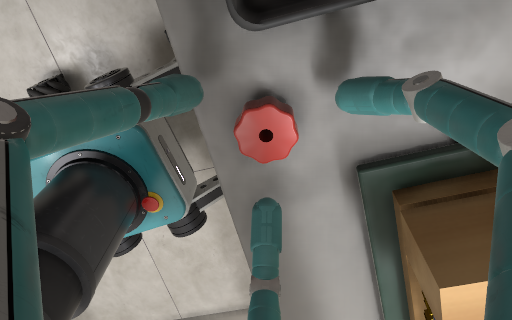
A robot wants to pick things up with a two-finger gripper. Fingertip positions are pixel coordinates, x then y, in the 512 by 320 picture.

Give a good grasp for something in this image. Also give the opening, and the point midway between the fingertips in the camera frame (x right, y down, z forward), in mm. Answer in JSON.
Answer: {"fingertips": [[213, 120], [320, 124]], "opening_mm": 53, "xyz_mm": [5, -18, 189]}

